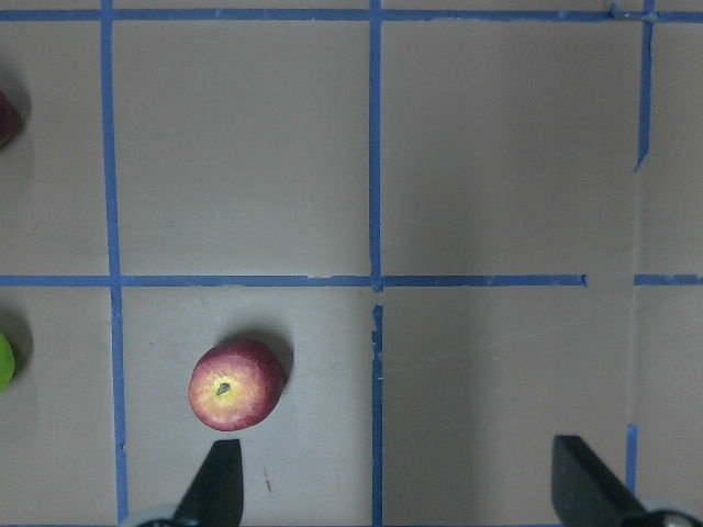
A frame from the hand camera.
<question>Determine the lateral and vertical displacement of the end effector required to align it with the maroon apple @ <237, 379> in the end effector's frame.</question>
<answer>4.3 in left, 2.6 in down</answer>
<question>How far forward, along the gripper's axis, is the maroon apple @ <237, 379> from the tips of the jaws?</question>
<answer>9.9 in</answer>
